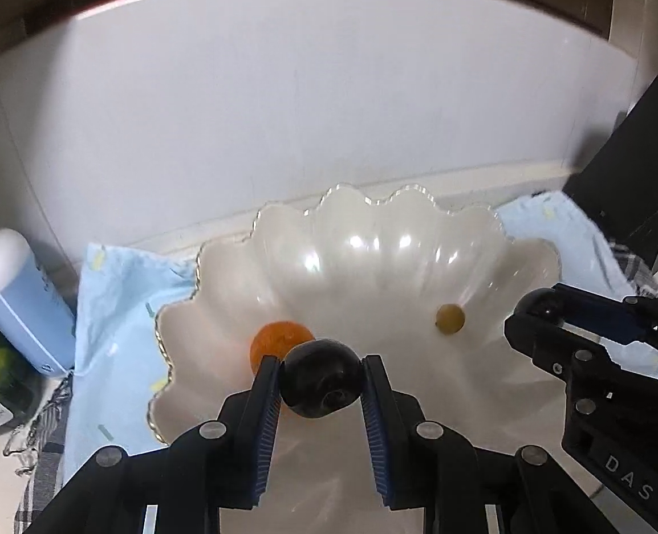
### How far is the small yellow-green fruit from me, looking through this camera? Write numbers in words.
Twenty-four centimetres.

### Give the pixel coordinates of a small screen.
Not in this picture.

### Is there a dark round fruit in view? Write 1 for yes and 0 for no.
1

### What's the camera depth reading for the small orange fruit located at 273,338? Write numbers in words.
Twenty-one centimetres.

### Locate the white scalloped bowl with one point.
381,253

